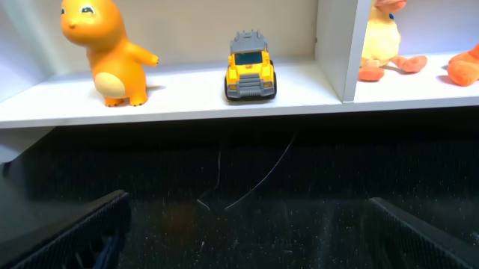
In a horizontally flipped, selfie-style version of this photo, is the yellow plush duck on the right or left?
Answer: Left
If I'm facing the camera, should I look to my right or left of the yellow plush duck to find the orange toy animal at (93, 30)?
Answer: Right
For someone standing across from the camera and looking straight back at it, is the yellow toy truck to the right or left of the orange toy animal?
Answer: Left
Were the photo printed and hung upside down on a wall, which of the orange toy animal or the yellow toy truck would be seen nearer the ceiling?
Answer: The yellow toy truck
